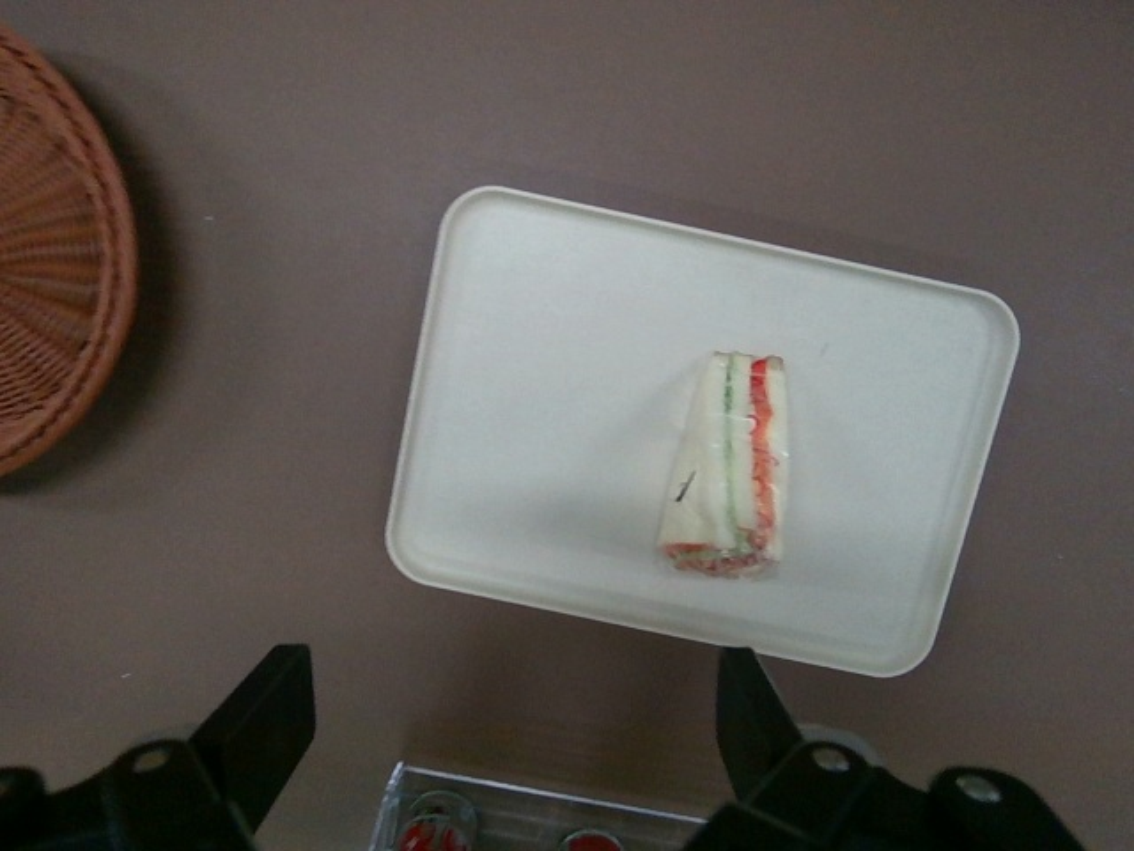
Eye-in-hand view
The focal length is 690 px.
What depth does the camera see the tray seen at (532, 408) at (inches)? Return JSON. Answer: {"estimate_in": 17.9}
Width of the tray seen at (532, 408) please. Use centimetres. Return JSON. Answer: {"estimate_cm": 26.5}
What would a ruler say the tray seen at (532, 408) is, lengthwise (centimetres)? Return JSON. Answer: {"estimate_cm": 38.2}
